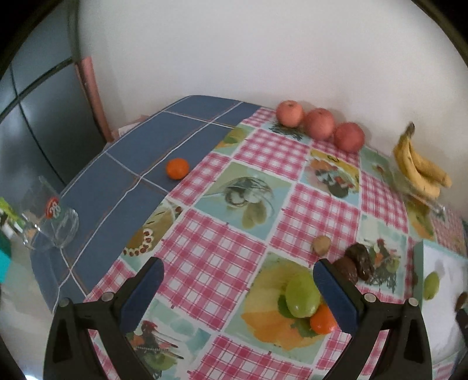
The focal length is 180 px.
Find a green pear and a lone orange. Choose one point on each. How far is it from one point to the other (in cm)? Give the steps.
Green pear: pixel (302, 296), depth ≈ 15.7 cm
Lone orange: pixel (177, 168), depth ≈ 27.9 cm
Gap across the image ≈ 22.4 cm
Depth gap = 27.9 - 15.7 = 12.2 cm
Total distance = √(gap across the image² + depth gap²) = √(22.4² + 12.2²) = 25.5 cm
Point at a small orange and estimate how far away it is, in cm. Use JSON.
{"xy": [322, 321], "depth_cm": 14.4}
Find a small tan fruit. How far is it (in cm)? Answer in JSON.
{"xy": [322, 245], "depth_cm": 20.4}
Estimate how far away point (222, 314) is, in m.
0.176
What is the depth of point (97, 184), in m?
0.292
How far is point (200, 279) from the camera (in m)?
0.199
